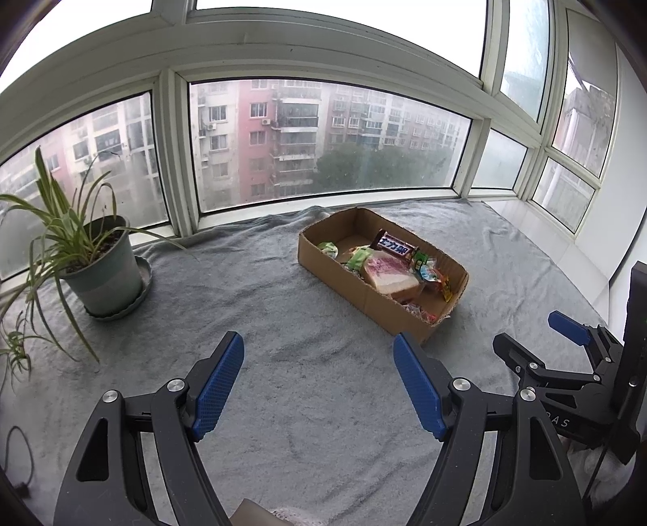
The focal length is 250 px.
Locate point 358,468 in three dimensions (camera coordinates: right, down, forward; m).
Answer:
(0.042, 0.212, 0.200)

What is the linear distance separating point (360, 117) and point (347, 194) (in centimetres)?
20.4

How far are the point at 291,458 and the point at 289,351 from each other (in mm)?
138

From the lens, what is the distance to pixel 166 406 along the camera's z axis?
60 millimetres

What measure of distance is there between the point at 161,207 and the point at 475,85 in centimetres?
95.9

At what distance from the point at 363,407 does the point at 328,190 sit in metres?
0.50

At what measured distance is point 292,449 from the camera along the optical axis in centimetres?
21.3

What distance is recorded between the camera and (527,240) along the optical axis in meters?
0.65

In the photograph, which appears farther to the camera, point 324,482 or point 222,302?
point 222,302

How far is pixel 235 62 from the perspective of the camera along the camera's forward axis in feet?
0.91

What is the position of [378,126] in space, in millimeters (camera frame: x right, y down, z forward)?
(149, -357, 535)

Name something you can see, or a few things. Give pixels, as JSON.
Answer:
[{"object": "potted plant", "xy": [103, 266]}]

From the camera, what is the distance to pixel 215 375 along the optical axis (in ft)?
0.26

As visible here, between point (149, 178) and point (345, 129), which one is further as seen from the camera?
point (345, 129)

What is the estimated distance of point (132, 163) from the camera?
34.5cm

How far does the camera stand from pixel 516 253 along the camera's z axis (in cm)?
56.6

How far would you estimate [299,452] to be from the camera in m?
0.21

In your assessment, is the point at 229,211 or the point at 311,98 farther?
the point at 229,211
